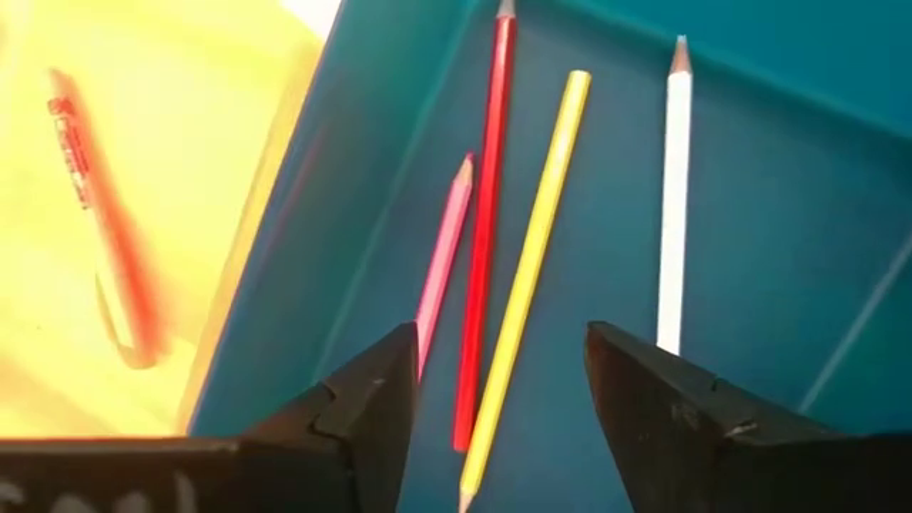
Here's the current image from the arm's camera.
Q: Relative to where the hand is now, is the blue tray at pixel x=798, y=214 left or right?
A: Right.
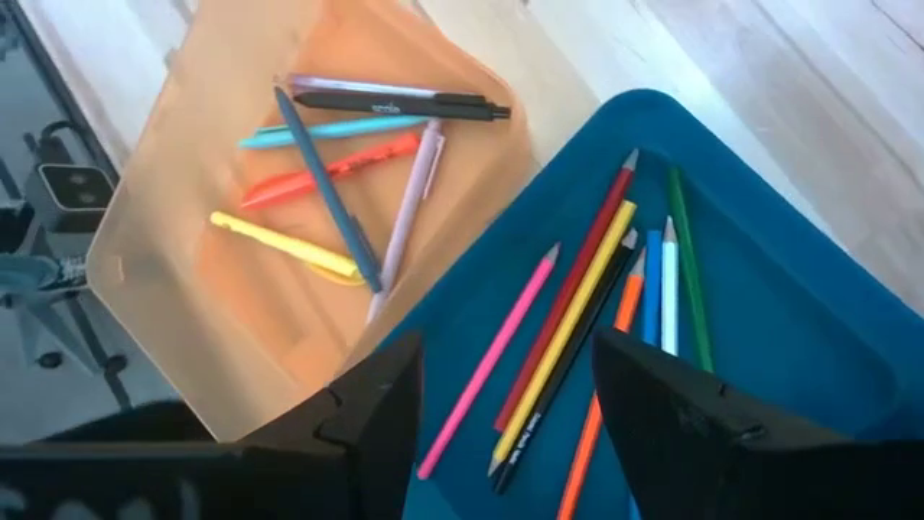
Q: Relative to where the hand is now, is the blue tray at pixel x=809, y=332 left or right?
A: Right.
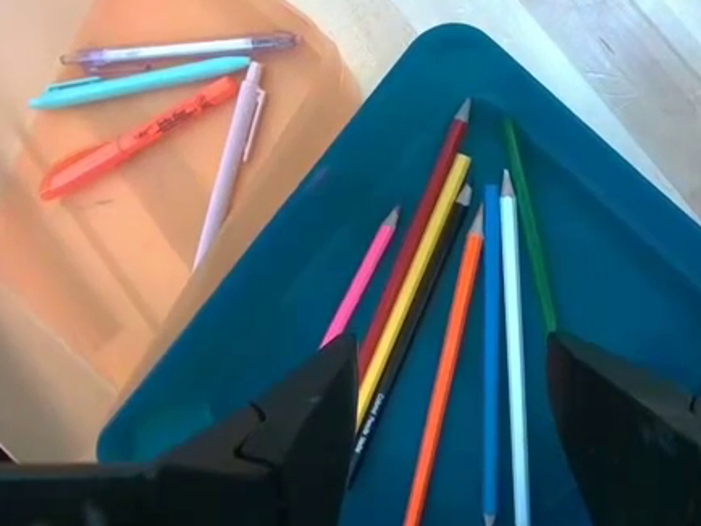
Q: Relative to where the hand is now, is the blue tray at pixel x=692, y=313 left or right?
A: Right.
